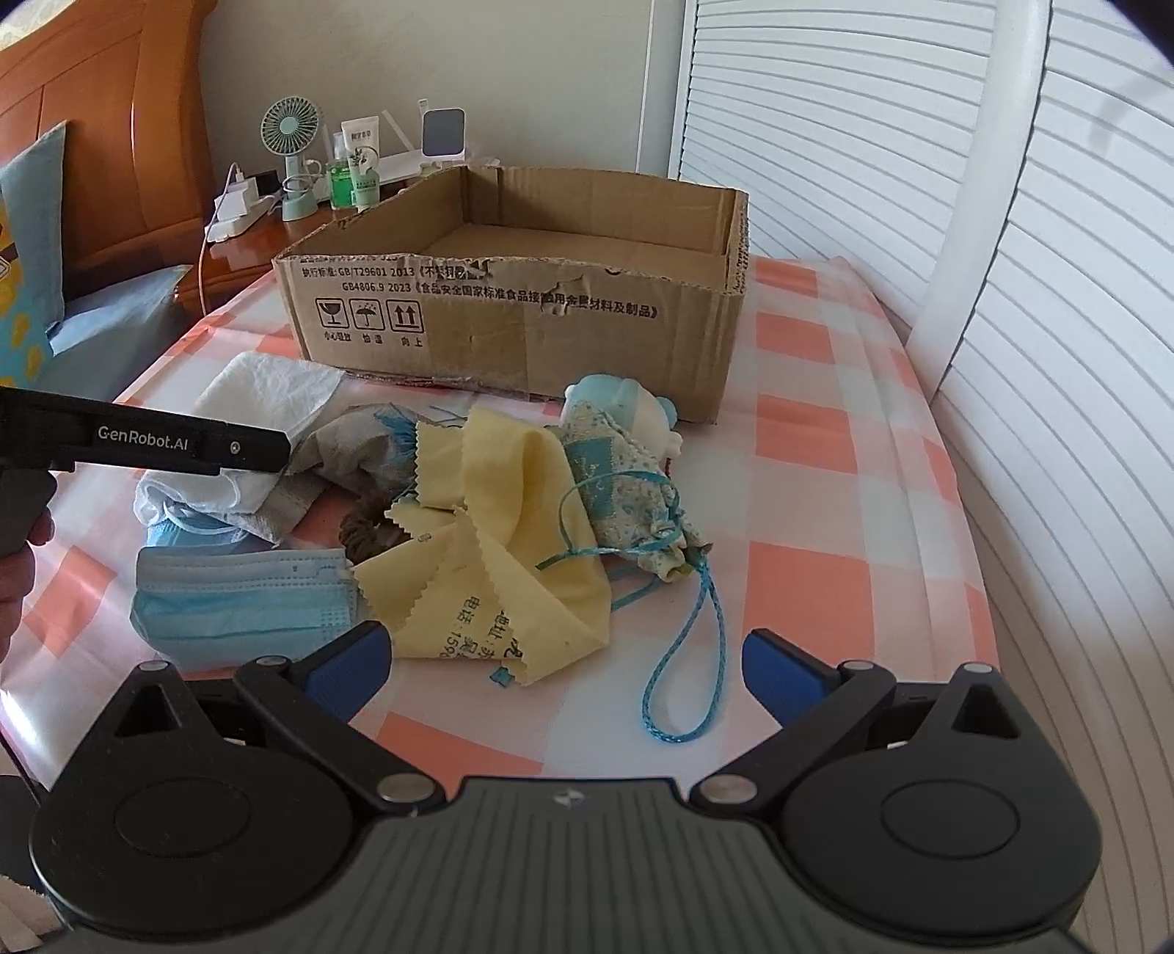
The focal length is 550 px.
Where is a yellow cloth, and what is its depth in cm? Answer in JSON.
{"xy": [462, 591], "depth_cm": 19.1}
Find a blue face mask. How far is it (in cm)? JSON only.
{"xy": [210, 607], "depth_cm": 16.1}
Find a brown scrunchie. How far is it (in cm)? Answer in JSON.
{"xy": [368, 534], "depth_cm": 20.5}
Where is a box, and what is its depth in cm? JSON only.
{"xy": [486, 279], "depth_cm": 24.0}
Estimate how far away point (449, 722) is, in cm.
17.0
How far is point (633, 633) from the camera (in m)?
0.195
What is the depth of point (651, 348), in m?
0.246
